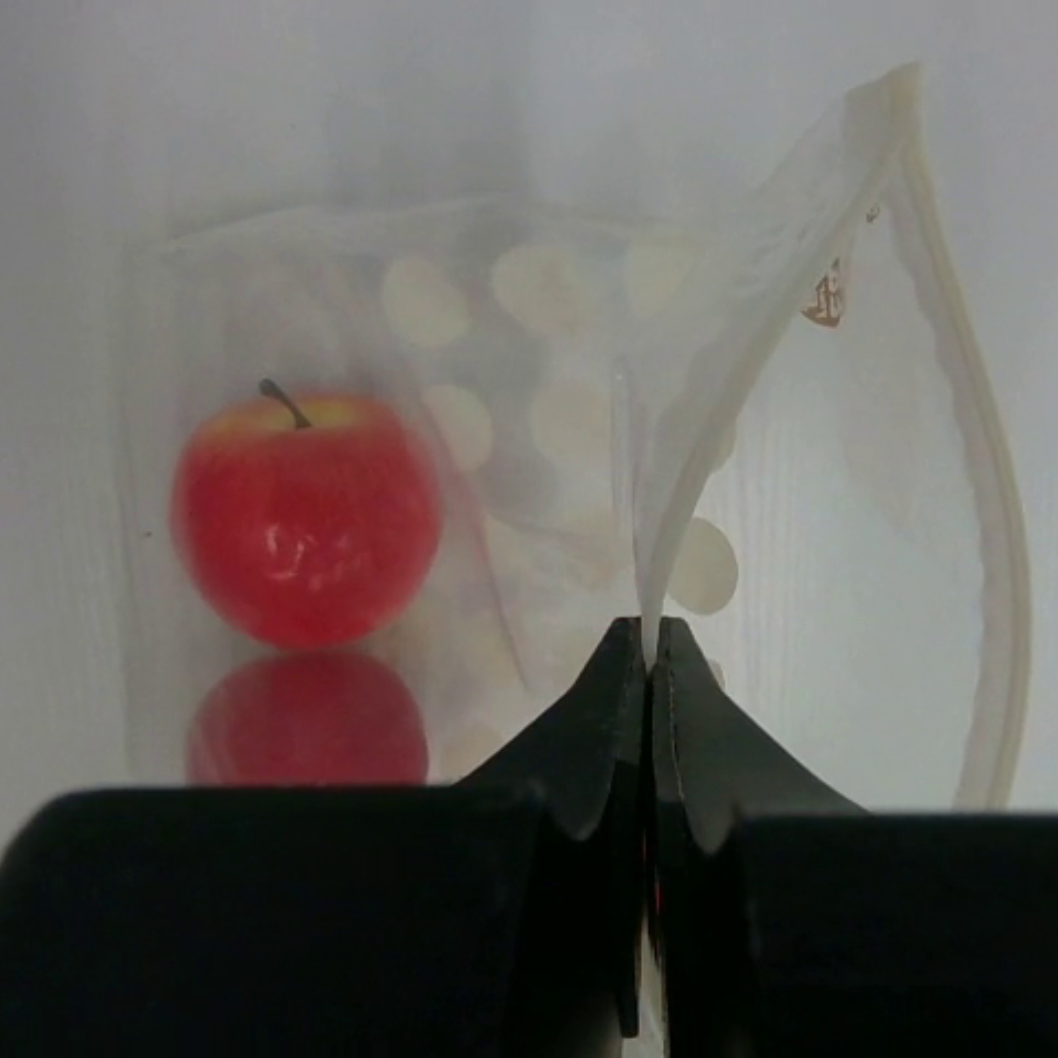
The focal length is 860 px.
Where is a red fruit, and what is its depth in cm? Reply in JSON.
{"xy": [331, 717], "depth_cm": 30.8}
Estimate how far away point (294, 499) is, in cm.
25.7
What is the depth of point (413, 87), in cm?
29.8
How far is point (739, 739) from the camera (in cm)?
9.2
